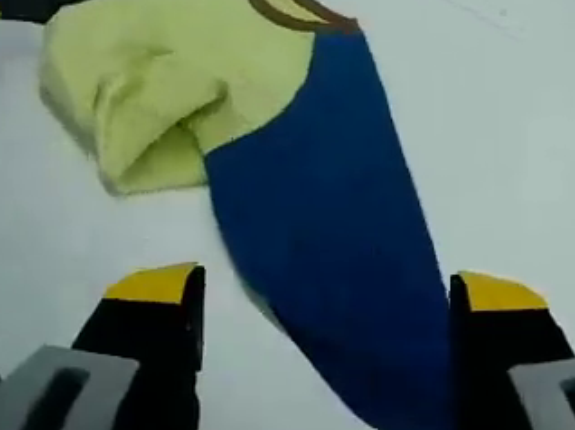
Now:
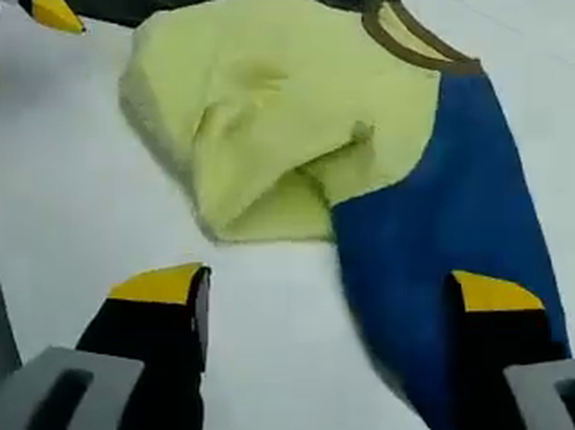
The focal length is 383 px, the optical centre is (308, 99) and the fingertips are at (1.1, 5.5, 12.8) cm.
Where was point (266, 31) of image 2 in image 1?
[161, 13]
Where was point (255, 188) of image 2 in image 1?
[141, 145]
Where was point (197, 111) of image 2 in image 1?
[94, 85]
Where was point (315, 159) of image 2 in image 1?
[190, 115]
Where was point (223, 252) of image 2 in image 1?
[121, 204]
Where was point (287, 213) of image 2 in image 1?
[169, 164]
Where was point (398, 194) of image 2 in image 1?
[265, 140]
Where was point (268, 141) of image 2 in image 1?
[153, 104]
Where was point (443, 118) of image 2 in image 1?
[314, 73]
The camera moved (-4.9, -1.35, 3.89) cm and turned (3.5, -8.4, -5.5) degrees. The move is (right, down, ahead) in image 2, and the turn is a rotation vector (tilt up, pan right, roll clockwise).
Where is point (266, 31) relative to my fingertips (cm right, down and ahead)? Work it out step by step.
Match in image 1: (161, 13)
Lens distortion: too large to triangulate
Depth by eye: about 34.6 cm
Right of the camera = (x - centre x) * depth / focal length = (266 - 308) * 34.6 / 383 = -3.8 cm
Down from the camera = (y - centre y) * depth / focal length = (31 - 99) * 34.6 / 383 = -6.1 cm
From the fingertips = (right, down, depth) - fingertips = (-3.8, -6.1, 34.6) - (1.1, 5.5, 12.8) = (-4.9, -11.6, 21.8) cm
Would the fingertips close on that exact spot? no
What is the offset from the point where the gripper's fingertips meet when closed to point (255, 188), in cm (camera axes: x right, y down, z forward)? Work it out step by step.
Match in image 1: (141, 145)
Lens distortion: too large to triangulate
Depth by eye: about 20.9 cm
Right of the camera = (x - centre x) * depth / focal length = (255 - 308) * 20.9 / 383 = -2.9 cm
Down from the camera = (y - centre y) * depth / focal length = (188 - 99) * 20.9 / 383 = 4.9 cm
From the fingertips = (right, down, depth) - fingertips = (-2.9, 4.9, 20.9) - (1.1, 5.5, 12.8) = (-4.0, -0.6, 8.1) cm
Would the fingertips close on that exact spot? no
